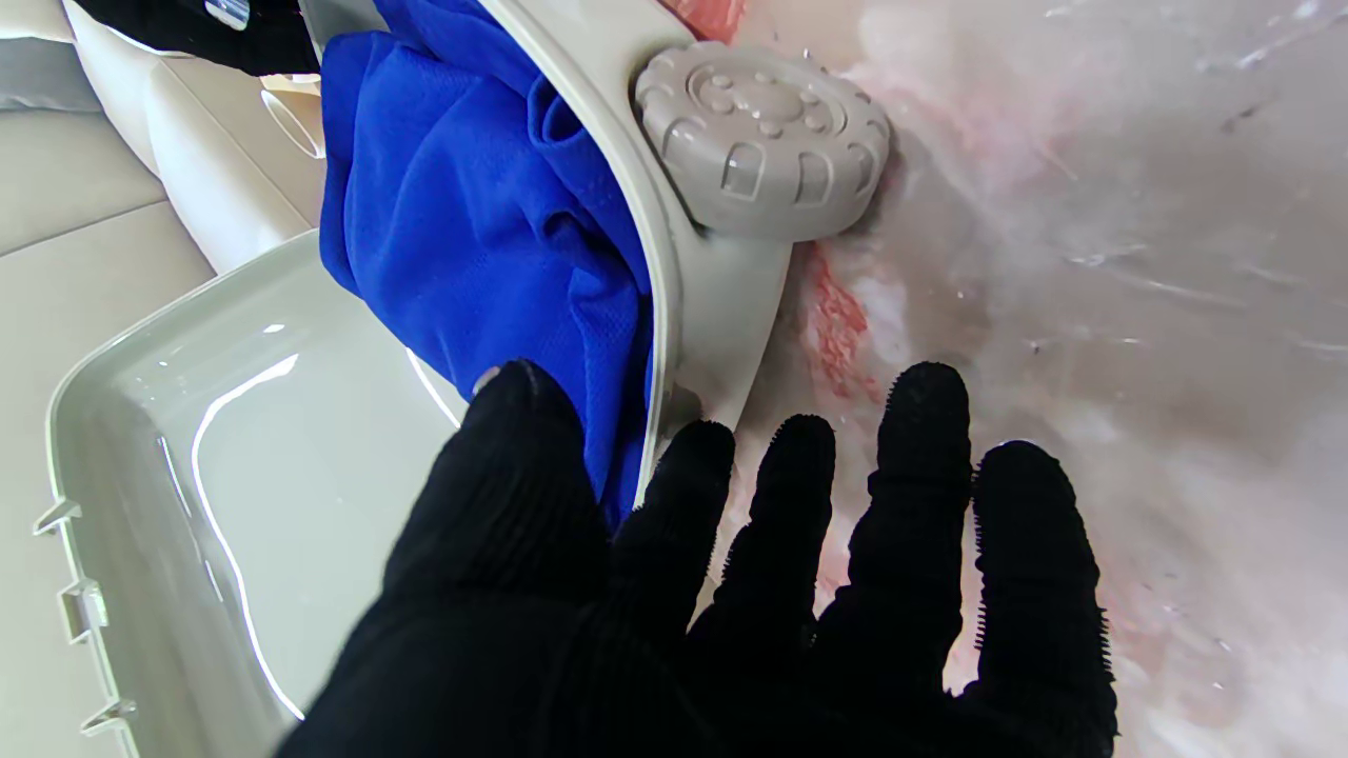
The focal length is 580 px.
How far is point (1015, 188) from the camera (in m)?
0.122
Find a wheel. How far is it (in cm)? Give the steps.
Pixel: (764, 136)
Endpoints: (642, 129), (886, 159)
Size in pixels = √((886 − 642)² + (159 − 129)²) = 246 px
Real size ≈ 5.4 cm
Depth = focal length × real size / size in pixels = 580 × 5.4 / 246 = 12.7 cm
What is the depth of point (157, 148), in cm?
48.2
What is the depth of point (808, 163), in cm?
11.8
